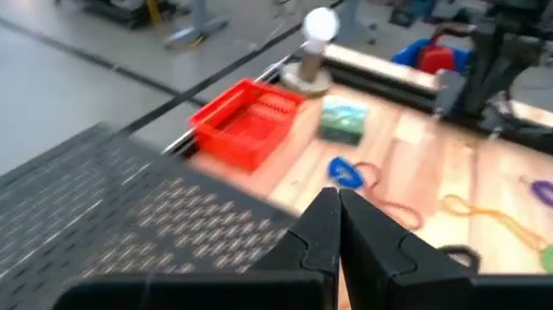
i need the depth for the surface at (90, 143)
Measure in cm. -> 31 cm
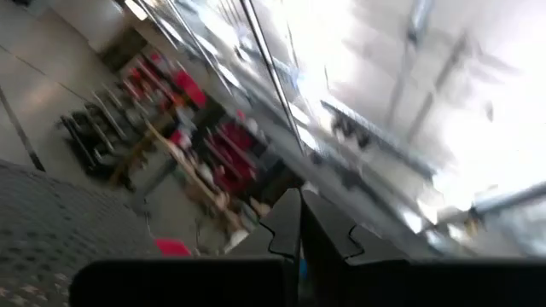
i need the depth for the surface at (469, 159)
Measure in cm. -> 286 cm
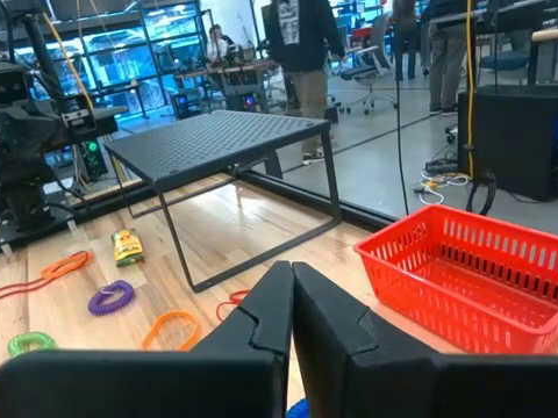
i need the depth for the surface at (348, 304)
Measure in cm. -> 8 cm
